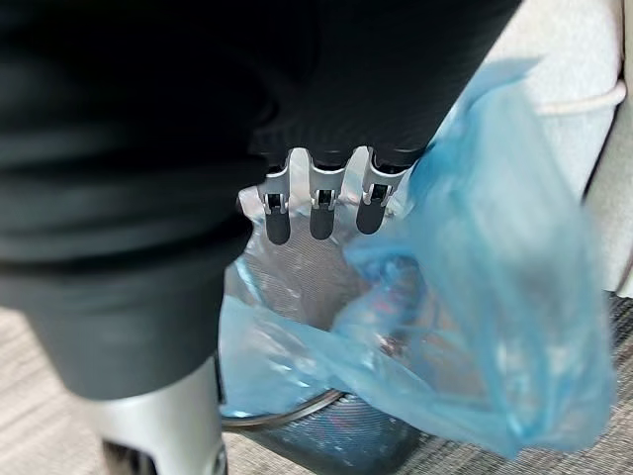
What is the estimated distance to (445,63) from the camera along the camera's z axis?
0.194 ft

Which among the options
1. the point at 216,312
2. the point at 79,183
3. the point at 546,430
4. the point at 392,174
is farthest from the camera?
the point at 546,430

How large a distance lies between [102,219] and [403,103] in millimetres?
67

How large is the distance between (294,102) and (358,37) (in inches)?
0.76

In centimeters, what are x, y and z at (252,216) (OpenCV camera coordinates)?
(-5.2, -3.2, 28.2)

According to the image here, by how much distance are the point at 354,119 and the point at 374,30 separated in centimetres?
2.5

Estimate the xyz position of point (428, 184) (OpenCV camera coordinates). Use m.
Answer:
(0.084, -0.045, 0.207)

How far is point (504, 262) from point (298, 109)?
0.20m

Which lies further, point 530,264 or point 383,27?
point 530,264

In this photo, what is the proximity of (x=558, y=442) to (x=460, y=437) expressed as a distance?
0.06 metres

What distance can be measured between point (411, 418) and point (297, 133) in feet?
0.61

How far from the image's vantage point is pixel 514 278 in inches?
7.82

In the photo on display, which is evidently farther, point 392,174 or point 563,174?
point 563,174

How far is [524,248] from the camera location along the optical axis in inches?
8.29

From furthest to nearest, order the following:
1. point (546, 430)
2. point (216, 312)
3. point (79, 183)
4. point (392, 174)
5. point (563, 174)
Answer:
point (563, 174) > point (546, 430) > point (392, 174) > point (216, 312) > point (79, 183)

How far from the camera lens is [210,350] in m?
0.07

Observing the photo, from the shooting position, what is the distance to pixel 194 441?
72 mm

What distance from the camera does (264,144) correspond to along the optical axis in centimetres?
7.2

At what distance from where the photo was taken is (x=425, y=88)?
0.216ft

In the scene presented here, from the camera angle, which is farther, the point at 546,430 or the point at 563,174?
the point at 563,174

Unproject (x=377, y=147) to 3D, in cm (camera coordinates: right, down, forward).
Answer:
(2.1, -3.0, 8.8)

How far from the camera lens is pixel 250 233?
0.07m

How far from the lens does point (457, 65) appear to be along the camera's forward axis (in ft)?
0.20
